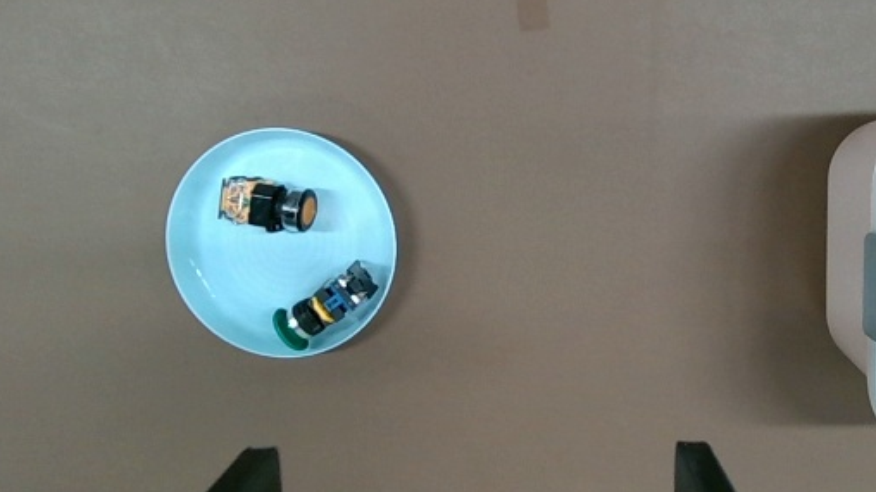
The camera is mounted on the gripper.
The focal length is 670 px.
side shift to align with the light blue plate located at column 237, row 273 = Left 8.9 inches
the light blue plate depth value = 21.6 inches
